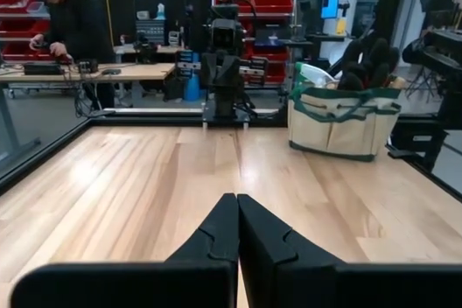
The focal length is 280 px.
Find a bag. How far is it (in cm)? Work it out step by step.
Location: (342, 121)
Opposite edges: (342, 157), (345, 91)
Apparent span = sqrt((345 - 342)^2 + (157 - 91)^2) = 66 px
Actual span ≈ 13.2 cm
Depth = focal length * actual span / apparent span = 280 * 13.2 / 66 = 56.0 cm
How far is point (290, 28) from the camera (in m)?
4.17
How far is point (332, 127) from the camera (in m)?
0.54
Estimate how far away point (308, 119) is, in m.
0.55
